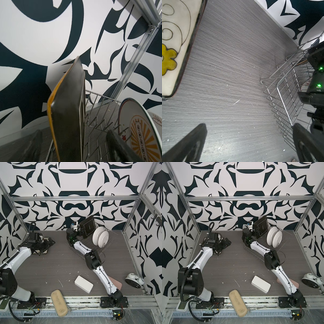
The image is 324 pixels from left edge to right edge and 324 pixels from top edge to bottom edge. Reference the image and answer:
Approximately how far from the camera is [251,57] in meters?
0.305

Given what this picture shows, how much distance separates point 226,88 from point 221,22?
6.74 inches

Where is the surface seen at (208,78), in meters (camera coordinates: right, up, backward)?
(-0.086, 0.006, -0.230)

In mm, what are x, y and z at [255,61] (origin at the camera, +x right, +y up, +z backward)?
(43, 64, -313)

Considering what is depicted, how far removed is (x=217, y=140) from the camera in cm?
24.4

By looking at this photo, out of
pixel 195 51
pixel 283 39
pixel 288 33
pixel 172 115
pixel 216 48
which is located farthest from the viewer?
pixel 288 33

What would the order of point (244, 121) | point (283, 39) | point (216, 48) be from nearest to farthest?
1. point (216, 48)
2. point (244, 121)
3. point (283, 39)

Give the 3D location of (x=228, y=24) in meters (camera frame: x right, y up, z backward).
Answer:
(-0.040, 0.154, -0.259)

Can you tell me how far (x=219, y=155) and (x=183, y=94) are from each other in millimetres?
175

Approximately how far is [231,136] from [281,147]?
0.270 m

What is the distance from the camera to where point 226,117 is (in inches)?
10.07

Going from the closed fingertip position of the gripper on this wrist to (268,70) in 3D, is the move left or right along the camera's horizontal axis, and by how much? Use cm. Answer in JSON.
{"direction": "right", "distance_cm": 9.6}

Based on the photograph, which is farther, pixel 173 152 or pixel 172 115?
pixel 172 115

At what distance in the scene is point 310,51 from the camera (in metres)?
0.243

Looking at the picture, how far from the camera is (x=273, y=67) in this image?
1.212 ft

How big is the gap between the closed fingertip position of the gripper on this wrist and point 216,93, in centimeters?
16.3

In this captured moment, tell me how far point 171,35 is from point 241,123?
263mm

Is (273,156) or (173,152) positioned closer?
(173,152)

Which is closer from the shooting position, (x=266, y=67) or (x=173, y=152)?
(x=173, y=152)

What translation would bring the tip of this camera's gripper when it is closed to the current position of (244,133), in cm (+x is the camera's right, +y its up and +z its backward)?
(0.1, -10.6, -19.4)

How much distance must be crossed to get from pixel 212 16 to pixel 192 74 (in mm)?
150

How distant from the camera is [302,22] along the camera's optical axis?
1.284ft

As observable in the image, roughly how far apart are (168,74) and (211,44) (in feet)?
0.370

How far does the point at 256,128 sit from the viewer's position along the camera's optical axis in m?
0.316

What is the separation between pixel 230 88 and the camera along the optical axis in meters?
0.264

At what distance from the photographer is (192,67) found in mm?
212

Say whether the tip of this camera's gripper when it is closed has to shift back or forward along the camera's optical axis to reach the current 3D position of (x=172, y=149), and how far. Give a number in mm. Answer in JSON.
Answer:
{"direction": "back", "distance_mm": 30}
